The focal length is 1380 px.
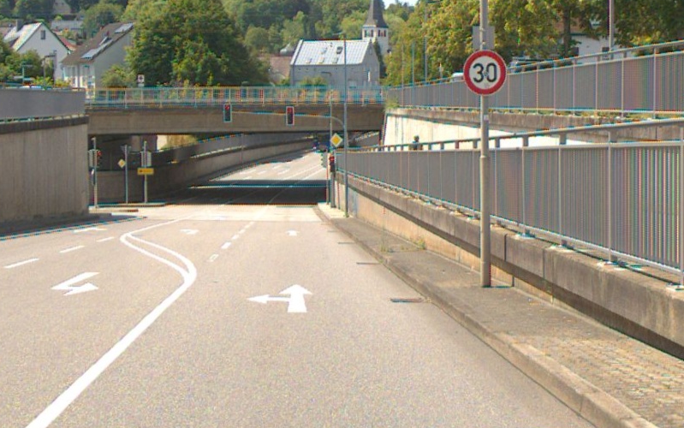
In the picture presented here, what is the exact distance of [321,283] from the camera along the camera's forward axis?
21655 mm

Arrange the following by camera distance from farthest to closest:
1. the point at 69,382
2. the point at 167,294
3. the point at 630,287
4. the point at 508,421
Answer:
1. the point at 167,294
2. the point at 630,287
3. the point at 69,382
4. the point at 508,421

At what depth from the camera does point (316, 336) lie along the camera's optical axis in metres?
14.1

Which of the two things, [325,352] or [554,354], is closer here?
[554,354]

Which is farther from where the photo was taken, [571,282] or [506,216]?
[506,216]

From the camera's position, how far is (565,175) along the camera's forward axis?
51.3ft

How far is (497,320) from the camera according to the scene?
1432 cm

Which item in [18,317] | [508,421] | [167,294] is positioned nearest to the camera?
[508,421]

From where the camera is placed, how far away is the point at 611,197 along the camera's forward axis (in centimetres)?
1345

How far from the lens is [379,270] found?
25.2 meters

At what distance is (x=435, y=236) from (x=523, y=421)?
19.9 m

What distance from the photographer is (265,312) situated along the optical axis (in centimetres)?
1672

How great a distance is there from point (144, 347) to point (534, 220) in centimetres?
646

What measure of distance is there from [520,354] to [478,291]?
639 centimetres

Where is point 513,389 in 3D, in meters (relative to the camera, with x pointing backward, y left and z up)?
(-10.40, -1.29, -1.26)

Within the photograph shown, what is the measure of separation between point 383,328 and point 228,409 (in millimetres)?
5622

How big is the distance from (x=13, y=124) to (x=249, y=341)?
36.2 metres

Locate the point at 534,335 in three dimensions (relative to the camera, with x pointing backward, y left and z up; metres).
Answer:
(-12.86, -1.80, -1.07)

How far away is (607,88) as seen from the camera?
28.9m

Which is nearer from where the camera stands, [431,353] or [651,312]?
[651,312]

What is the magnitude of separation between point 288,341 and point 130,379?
296 centimetres

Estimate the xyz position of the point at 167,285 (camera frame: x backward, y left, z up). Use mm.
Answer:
(-21063, 2638, -1028)

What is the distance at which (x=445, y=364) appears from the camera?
39.1ft
